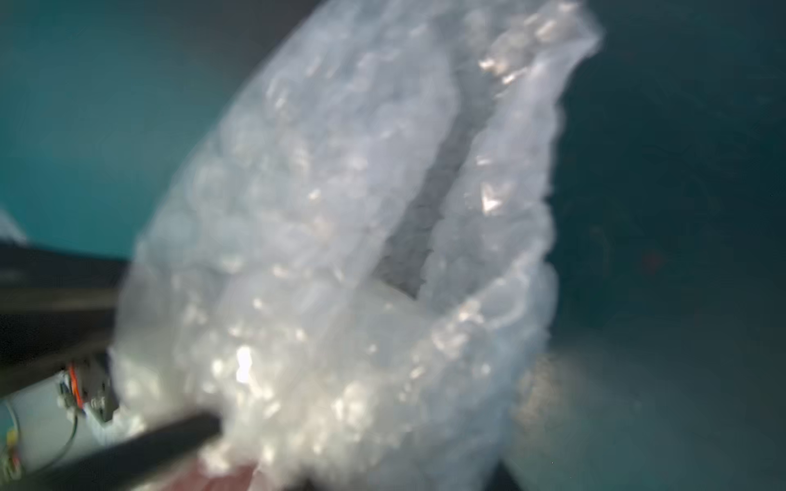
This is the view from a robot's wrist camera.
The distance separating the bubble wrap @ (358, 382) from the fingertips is 3.1 cm.
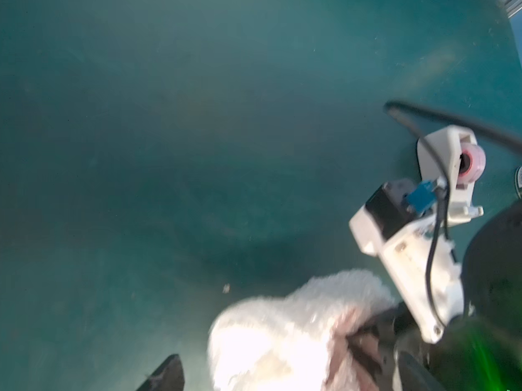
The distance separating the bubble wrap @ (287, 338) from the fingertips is 10.0 cm.
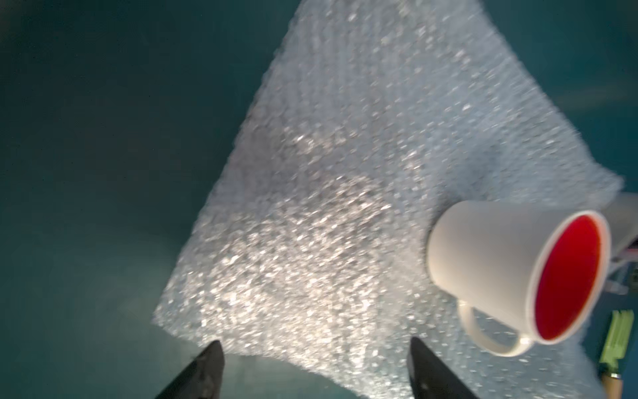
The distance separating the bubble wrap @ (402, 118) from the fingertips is 15.1 cm.
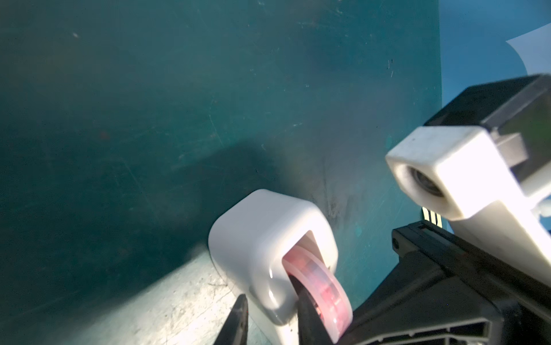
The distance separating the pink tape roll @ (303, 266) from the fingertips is 1.7 cm.
